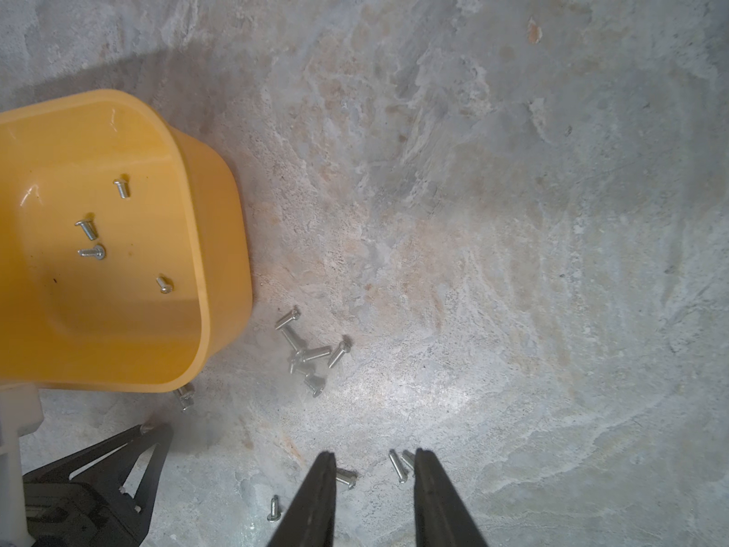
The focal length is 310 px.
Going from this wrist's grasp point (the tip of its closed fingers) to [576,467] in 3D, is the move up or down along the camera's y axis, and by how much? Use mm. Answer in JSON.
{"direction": "down", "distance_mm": 71}

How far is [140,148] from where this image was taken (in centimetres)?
24.2

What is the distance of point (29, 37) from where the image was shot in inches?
10.62

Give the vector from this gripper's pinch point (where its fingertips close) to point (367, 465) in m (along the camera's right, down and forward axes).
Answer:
(-0.001, 0.090, 0.150)

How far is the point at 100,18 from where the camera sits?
0.250 m

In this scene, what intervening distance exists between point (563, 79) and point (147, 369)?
0.321 metres

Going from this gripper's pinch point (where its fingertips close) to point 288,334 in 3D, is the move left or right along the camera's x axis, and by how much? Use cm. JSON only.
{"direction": "left", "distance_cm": 6.3}

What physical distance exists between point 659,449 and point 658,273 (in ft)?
0.355

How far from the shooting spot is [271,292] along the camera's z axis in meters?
0.244

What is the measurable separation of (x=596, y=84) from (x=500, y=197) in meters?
0.073

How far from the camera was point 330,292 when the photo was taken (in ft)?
0.759

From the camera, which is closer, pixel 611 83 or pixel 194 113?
pixel 611 83

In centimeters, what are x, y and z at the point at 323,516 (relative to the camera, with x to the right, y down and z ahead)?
(-0.9, 5.1, 6.7)

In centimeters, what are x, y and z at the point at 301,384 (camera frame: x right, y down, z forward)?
(-5.1, 8.5, 24.8)

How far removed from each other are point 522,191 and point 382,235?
0.304 feet

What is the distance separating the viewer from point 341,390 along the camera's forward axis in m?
0.240

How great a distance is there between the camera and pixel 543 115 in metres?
0.181

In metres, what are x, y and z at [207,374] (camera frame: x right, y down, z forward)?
(-0.137, 0.083, 0.271)

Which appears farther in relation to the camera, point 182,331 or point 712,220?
point 182,331

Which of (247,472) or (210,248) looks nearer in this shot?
(210,248)

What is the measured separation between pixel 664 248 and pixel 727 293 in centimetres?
4.1

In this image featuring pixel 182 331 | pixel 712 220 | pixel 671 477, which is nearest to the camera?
pixel 712 220

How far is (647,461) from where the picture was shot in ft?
0.620

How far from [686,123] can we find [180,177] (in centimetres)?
27.6

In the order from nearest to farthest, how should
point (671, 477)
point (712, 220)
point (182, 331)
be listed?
point (712, 220)
point (671, 477)
point (182, 331)

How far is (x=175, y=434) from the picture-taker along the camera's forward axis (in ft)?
0.956

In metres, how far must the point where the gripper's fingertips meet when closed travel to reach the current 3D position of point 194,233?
0.148
